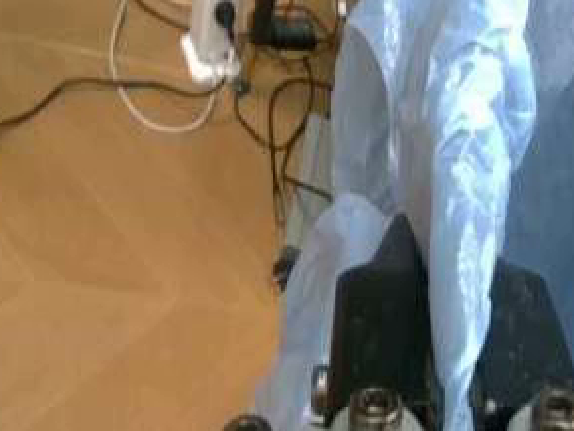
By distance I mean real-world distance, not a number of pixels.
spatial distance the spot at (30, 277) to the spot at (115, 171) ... 19.6 cm.
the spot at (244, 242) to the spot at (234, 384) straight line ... 20.2 cm.
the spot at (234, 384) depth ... 94.1 cm.
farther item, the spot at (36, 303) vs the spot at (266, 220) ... The spot at (266, 220).
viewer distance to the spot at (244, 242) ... 107.6 cm.
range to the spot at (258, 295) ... 103.0 cm.
